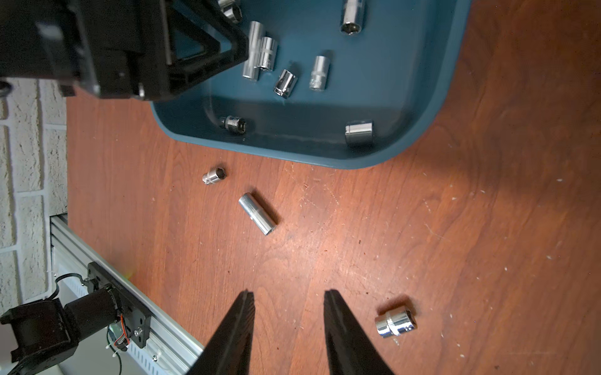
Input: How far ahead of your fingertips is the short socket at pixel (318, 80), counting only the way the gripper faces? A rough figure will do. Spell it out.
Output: Fourteen centimetres.
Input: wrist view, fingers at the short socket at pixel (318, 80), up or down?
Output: Up.
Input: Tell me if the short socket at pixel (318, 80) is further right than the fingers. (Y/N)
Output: Y.
